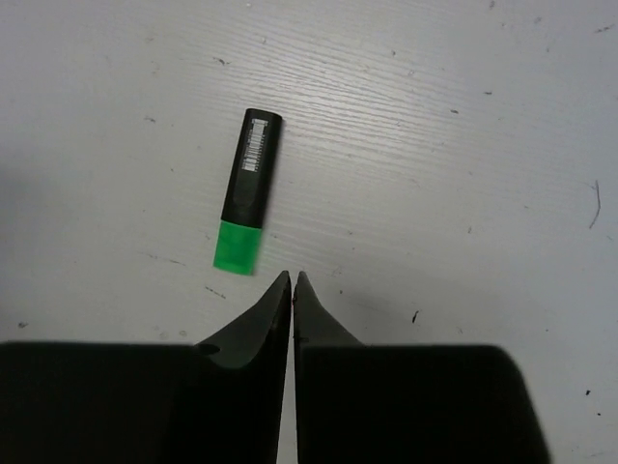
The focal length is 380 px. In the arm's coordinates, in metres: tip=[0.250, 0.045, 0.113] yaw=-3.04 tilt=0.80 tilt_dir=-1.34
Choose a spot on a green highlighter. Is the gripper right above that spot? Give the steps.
Green highlighter: pixel (243, 215)
Going straight down, the gripper lands at: (319, 248)
Offset right in the image: about -0.047 m
Offset up in the image: about 0.022 m
Image right, in the arm's axes = (cos(yaw), sin(yaw)) = (cos(-3.04), sin(-3.04)) = (-0.995, -0.101)
Image up, in the arm's axes = (-sin(yaw), cos(yaw)) = (0.101, -0.995)
Move = offset right * image right + offset up * image up = -0.047 * (-0.995, -0.101) + 0.022 * (0.101, -0.995) = (0.049, -0.017) m
Target = tip + move = (0.250, 0.045) + (0.049, -0.017) = (0.299, 0.028) m
Distance to move = sqrt(0.049^2 + (-0.017)^2) = 0.052 m
Lined up (within 0.02 m)? 0.052 >= 0.02, so no
